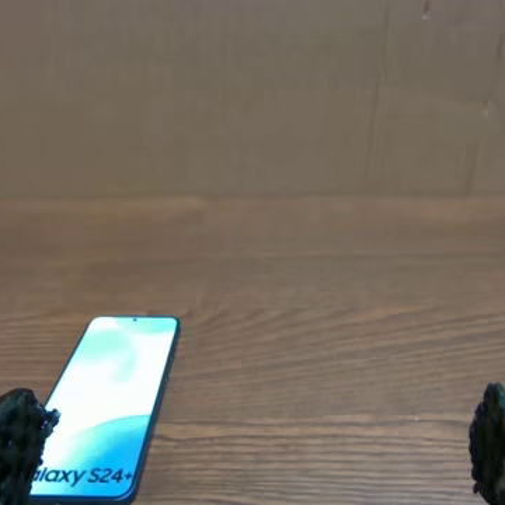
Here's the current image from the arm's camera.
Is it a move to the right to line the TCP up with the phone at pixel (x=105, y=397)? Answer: No
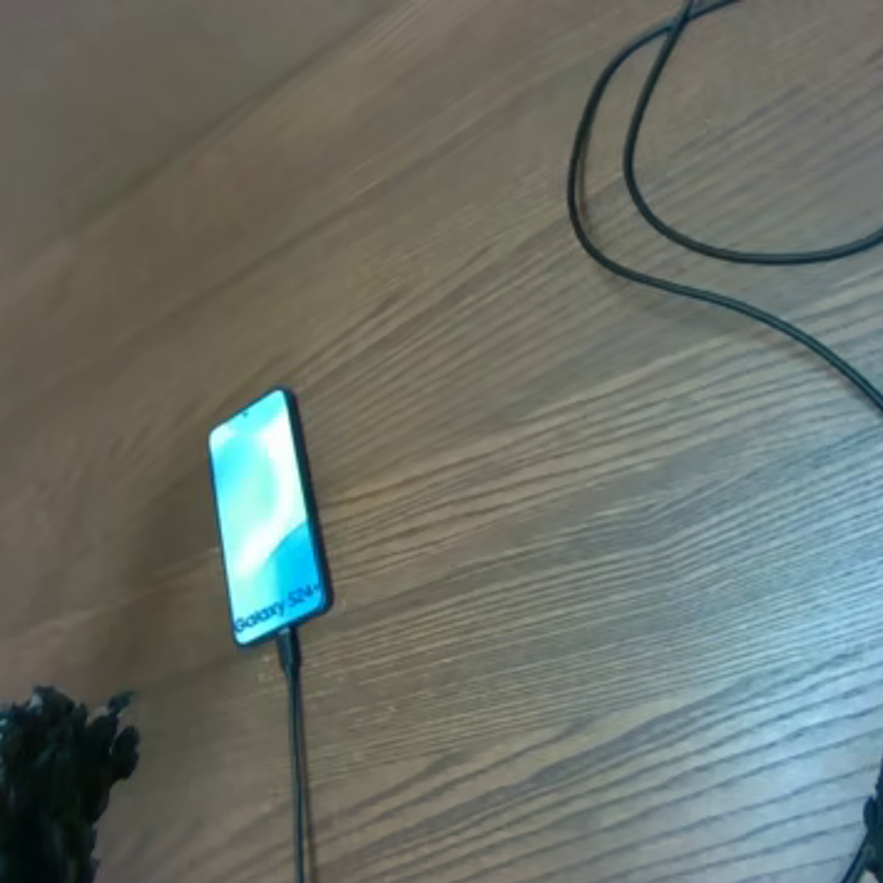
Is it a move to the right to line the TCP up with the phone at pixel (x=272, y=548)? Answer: No
